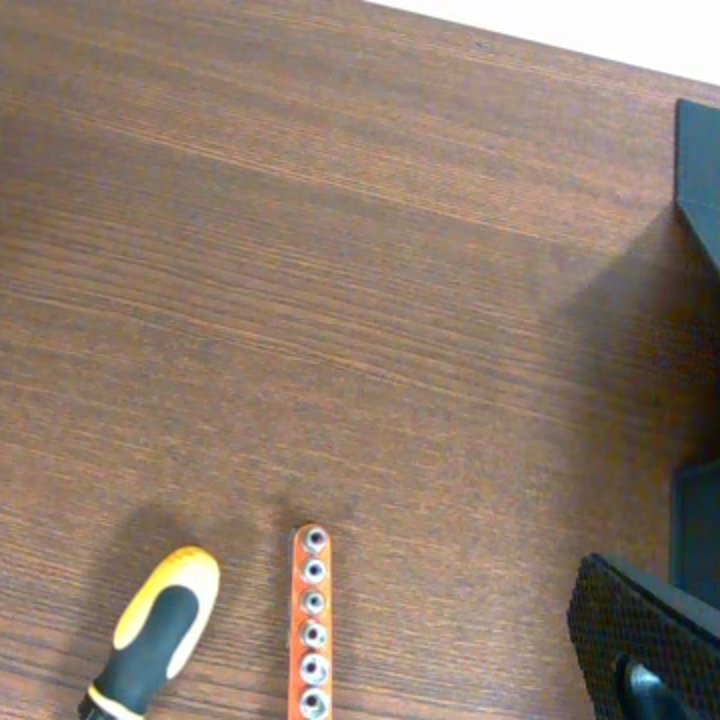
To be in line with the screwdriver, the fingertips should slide 4 centimetres left.
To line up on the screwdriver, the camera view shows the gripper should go down.
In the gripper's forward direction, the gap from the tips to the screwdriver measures 10 centimetres.
